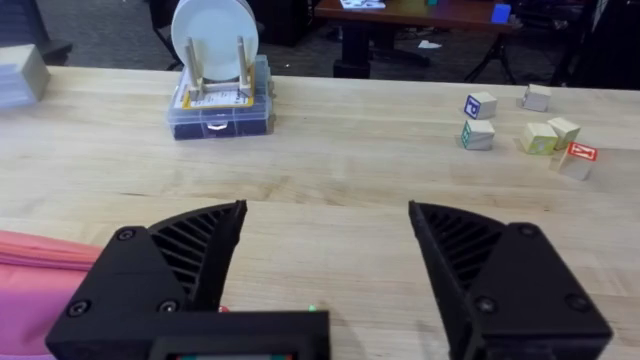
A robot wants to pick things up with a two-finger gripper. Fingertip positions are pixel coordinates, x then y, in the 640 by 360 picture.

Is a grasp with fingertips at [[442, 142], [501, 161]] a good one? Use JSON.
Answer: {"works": false, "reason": "slips"}

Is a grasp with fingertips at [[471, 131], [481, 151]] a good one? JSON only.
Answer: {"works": true}

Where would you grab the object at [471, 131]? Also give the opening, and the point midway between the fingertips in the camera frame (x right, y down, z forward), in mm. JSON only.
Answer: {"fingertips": [[447, 133], [505, 149]], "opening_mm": 75, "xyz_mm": [201, -45, 487]}

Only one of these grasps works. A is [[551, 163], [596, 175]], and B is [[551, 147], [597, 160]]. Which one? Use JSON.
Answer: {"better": "A", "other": "slips"}

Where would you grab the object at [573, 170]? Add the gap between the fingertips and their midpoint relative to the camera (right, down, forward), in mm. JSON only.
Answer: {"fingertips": [[549, 159], [597, 173]], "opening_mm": 53, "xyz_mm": [306, -11, 449]}

